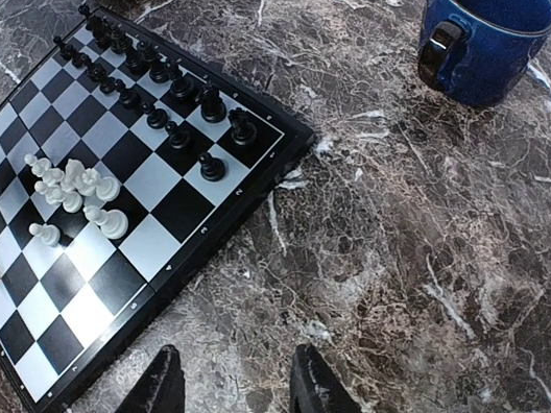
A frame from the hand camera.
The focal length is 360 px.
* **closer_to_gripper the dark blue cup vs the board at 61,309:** The board.
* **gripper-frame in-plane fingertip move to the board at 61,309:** Left 5in, down 3in.
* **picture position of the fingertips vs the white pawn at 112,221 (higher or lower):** Lower.
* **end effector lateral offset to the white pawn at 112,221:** Left 3in.
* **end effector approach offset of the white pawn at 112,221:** 5in.
